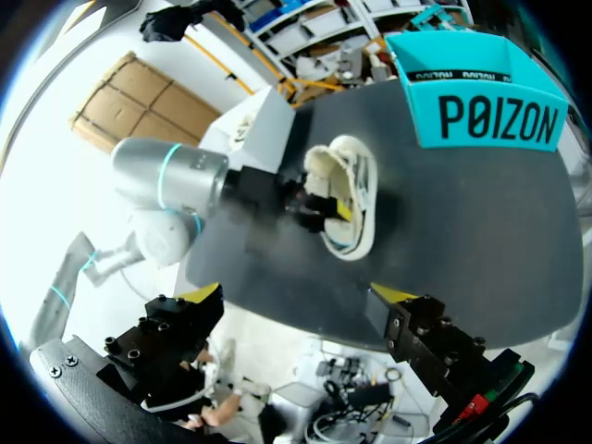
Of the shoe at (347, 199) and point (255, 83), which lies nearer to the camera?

shoe at (347, 199)

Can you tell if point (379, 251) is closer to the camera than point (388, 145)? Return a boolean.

true

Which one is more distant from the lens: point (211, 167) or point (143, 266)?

point (143, 266)

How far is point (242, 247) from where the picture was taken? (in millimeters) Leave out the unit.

515

